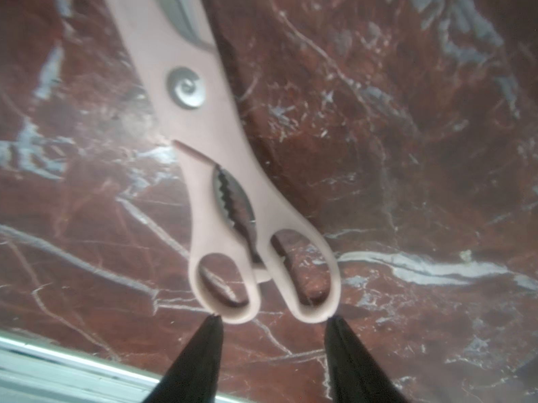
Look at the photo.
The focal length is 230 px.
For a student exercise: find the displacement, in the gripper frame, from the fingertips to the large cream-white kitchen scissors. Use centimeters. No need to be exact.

Left by 4cm, up by 10cm, forward by 2cm

